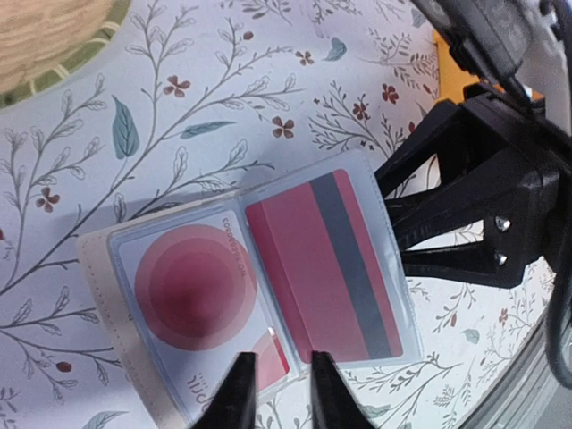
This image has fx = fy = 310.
- depth of the surface at (x=305, y=304)
- Roughly 0.130 metres
- Answer this for the image: the surface at (x=58, y=274) closer to the camera than the surface at (x=43, y=82)? (yes/no)
- No
- Assess if the surface at (x=213, y=361) is at a larger distance from the camera than the surface at (x=184, y=26). (yes/no)
- No
- Please report the distance between the lens and the surface at (x=277, y=316).
- Roughly 0.137 metres
- Quick one: depth of the surface at (x=286, y=304)?
- Roughly 0.136 metres
- Next, the distance between the surface at (x=213, y=361) and the surface at (x=286, y=304).
- Roughly 0.043 metres
